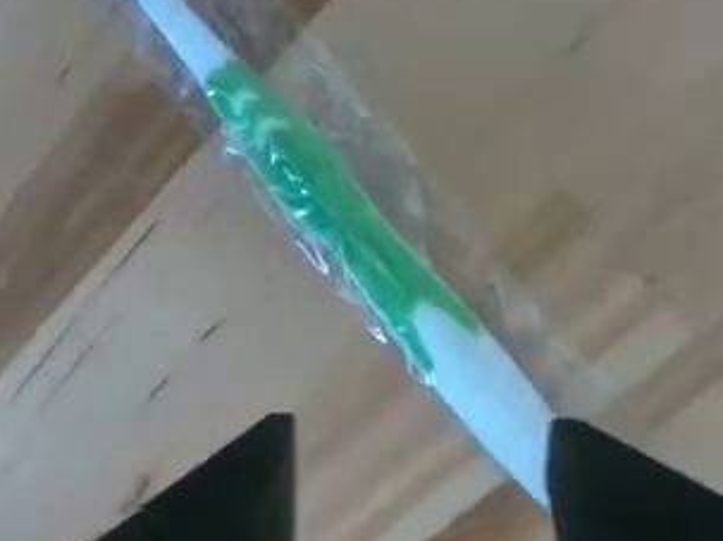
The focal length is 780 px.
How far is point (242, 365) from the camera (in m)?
0.15
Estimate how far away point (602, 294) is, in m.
0.14
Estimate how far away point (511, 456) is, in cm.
14.6
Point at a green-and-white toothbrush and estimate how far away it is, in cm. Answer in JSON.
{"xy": [461, 361], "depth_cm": 13.4}
